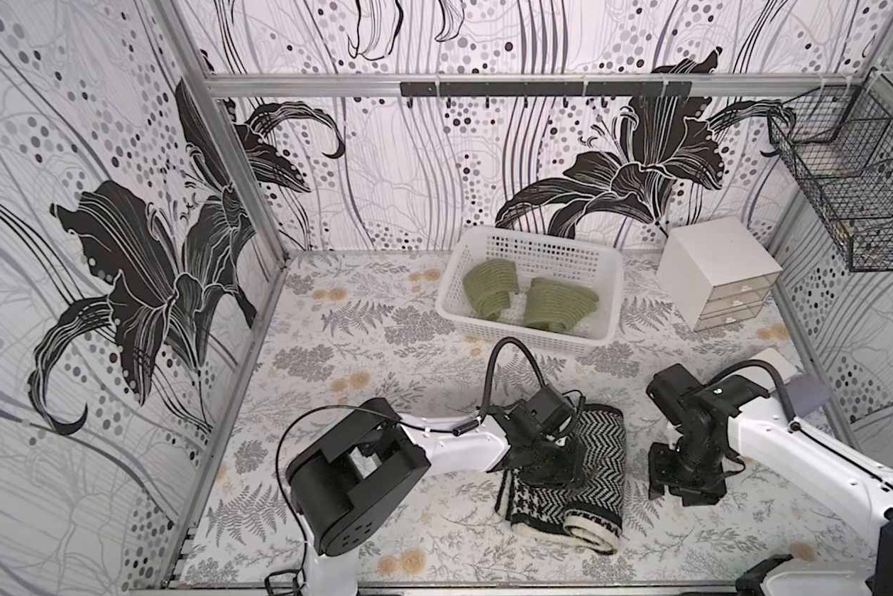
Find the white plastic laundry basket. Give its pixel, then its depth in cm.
(570, 290), 105.3 cm
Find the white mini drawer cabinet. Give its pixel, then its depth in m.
(716, 273), 0.999 m
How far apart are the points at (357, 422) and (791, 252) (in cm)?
110.4
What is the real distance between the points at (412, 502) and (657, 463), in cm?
40.6
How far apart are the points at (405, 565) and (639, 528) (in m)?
0.38
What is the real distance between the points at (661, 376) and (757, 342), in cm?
48.2
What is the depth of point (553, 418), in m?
0.73
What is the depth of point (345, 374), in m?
1.03
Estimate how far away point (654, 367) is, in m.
1.03
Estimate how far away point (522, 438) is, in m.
0.67
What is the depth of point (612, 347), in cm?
106.0
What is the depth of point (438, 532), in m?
0.84
